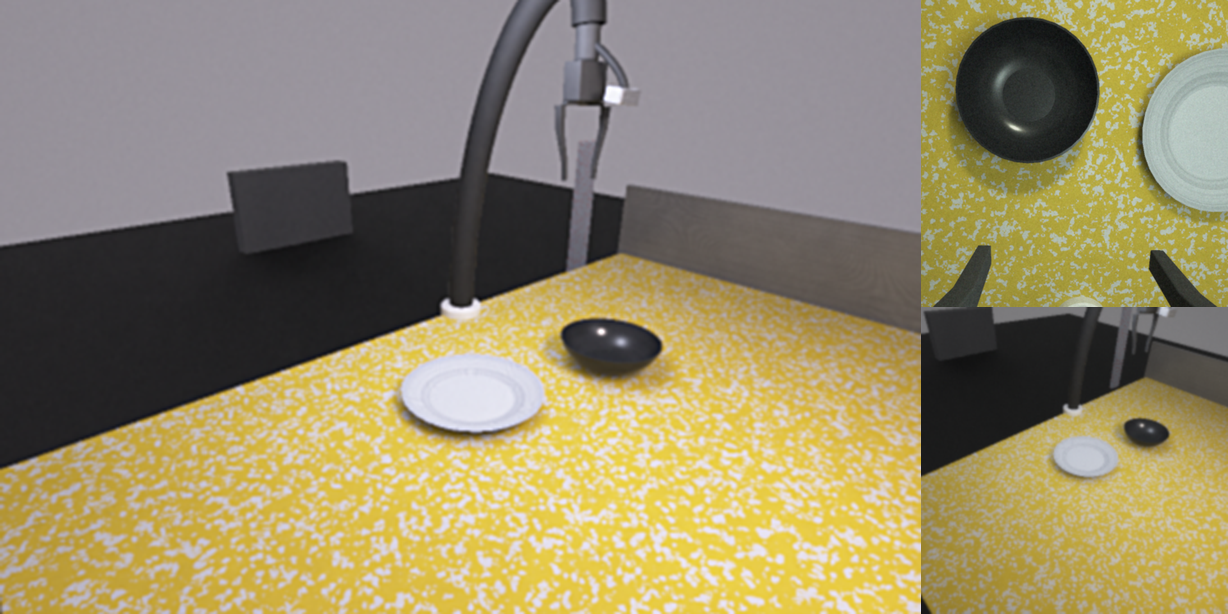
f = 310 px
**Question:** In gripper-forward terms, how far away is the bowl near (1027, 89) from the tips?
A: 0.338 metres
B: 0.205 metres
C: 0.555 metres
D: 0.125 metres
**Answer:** A

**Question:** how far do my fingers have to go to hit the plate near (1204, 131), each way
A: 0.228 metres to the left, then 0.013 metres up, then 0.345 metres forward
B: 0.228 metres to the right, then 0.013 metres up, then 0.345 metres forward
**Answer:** B

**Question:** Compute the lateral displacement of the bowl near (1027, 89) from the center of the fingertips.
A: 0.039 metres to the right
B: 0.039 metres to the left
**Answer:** B

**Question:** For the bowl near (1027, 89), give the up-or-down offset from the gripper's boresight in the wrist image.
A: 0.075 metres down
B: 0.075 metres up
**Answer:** B

